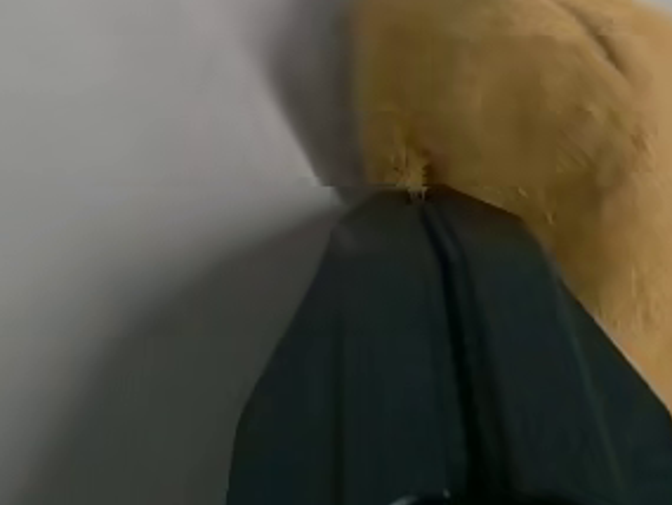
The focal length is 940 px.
Input: closest to cam between point column 38, row 265 and point column 291, row 55?
Output: point column 38, row 265
Input: how far away is point column 416, row 71 from point column 267, row 440
Use centimetres.
Output: 5.0 cm
Input: What's nearer the camera in this picture, point column 78, row 24 or point column 267, row 440?
Output: point column 267, row 440
